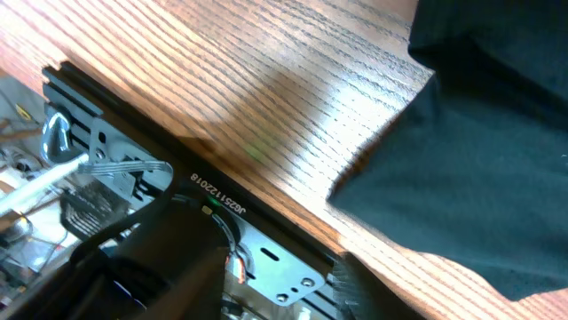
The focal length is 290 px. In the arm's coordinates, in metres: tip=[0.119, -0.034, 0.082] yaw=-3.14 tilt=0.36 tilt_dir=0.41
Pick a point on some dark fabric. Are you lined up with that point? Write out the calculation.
Dark fabric: at (458, 189)
Spot straight below the gripper: (337, 133)
Error right in the image ≈ 0.071 m
Error up in the image ≈ -0.021 m
Image right, in the arm's axes = (cos(yaw), sin(yaw)) = (cos(-3.14), sin(-3.14)) = (-1.000, -0.002)
Image up, in the arm's axes = (-sin(yaw), cos(yaw)) = (0.002, -1.000)
Move = error right × image right + error up × image up = 0.071 × (-1.000, -0.002) + (-0.021) × (0.002, -1.000) = (-0.071, 0.021) m
New position = tip + move = (0.119, -0.034) + (-0.071, 0.021) = (0.048, -0.013) m
Length of the move = √((-0.071)² + 0.021²) = 0.074 m
Lined up (within 0.02 m)? 0.074 ≥ 0.02, so no
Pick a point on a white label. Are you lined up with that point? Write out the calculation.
White label: at (208, 187)
Spot straight below the gripper: (337, 133)
Error right in the image ≈ -0.081 m
Error up in the image ≈ -0.047 m
Image right, in the arm's axes = (cos(yaw), sin(yaw)) = (cos(-3.14), sin(-3.14)) = (-1.000, -0.002)
Image up, in the arm's axes = (-sin(yaw), cos(yaw)) = (0.002, -1.000)
Move = error right × image right + error up × image up = -0.081 × (-1.000, -0.002) + (-0.047) × (0.002, -1.000) = (0.081, 0.047) m
New position = tip + move = (0.119, -0.034) + (0.081, 0.047) = (0.200, 0.013) m
Length of the move = √(0.081² + 0.047²) = 0.094 m
Lined up (within 0.02 m)? 0.094 ≥ 0.02, so no
